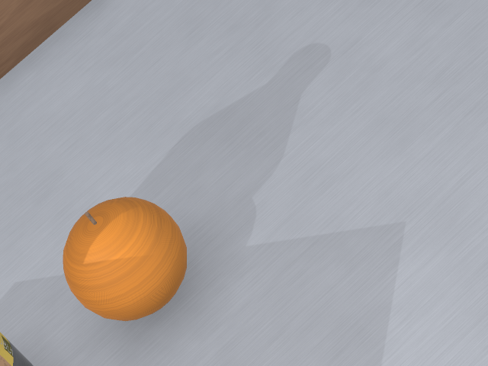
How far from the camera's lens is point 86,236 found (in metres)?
0.85

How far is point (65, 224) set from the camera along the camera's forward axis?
0.99 metres

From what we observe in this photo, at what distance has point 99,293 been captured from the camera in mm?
844

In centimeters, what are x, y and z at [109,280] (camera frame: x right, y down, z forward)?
(-8.1, 5.9, 83.9)

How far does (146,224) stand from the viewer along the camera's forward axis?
84.8 centimetres

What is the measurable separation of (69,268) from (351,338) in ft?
0.60

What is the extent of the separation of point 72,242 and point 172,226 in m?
0.06

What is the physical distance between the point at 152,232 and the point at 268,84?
18.7cm

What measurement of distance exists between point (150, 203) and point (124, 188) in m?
0.12

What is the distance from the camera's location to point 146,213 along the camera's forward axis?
0.85 meters

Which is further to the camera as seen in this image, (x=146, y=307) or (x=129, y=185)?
(x=129, y=185)

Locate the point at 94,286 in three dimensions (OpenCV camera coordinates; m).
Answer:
(-0.091, 0.063, 0.843)

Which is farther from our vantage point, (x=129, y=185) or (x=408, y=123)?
(x=129, y=185)

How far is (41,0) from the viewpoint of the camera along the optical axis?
45.63 inches

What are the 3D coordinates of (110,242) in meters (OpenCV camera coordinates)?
(-0.081, 0.036, 0.840)

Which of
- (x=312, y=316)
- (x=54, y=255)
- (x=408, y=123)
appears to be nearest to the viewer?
(x=312, y=316)

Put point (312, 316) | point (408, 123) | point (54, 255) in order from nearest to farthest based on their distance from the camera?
point (312, 316) < point (408, 123) < point (54, 255)

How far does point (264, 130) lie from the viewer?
954mm

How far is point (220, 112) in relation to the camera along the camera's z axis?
0.99 metres

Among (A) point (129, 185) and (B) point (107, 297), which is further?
(A) point (129, 185)

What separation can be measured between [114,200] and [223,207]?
0.282 ft

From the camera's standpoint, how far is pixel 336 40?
0.98 m

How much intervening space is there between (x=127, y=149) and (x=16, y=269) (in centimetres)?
11.9
